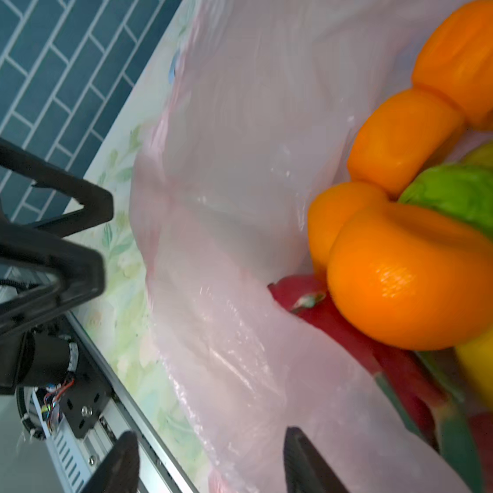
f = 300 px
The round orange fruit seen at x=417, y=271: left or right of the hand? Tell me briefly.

Right, I think.

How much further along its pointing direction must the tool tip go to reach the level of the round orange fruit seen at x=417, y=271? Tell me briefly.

About 5.2 cm, forward only.

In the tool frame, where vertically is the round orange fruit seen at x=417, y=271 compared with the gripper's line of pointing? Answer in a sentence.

Jog 3.2 cm up.

